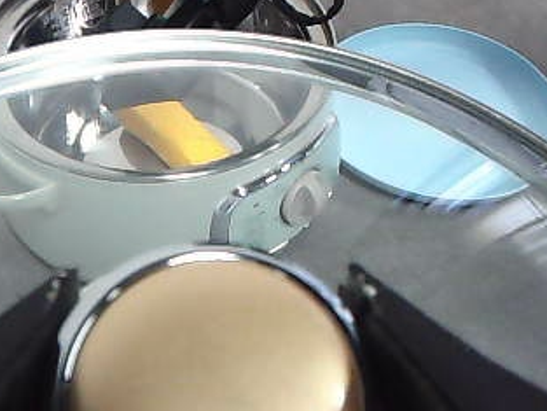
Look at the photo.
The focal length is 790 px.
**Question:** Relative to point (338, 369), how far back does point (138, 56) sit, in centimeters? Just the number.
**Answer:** 10.5

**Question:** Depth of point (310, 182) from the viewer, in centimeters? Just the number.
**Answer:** 49.6

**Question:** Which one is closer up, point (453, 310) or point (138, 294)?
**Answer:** point (138, 294)

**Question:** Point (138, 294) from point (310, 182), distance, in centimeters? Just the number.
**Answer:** 39.3

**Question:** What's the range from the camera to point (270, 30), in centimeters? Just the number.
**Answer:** 56.4

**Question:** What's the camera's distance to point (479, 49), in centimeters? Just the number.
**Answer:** 70.3

